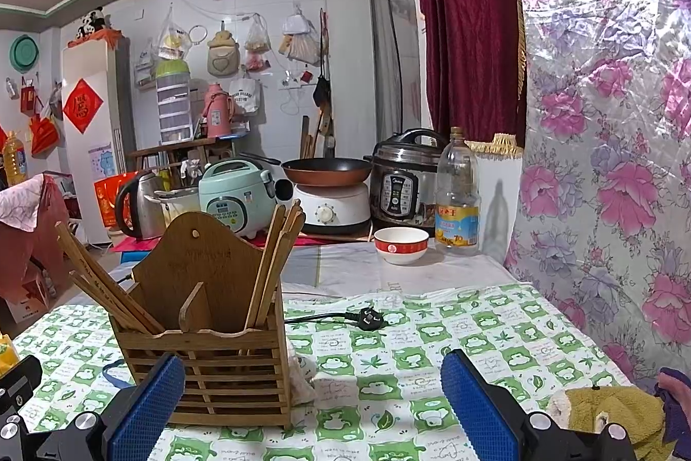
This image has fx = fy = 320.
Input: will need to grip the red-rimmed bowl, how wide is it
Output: About 11.0 centimetres.
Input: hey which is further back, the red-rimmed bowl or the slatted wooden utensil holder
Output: The red-rimmed bowl.
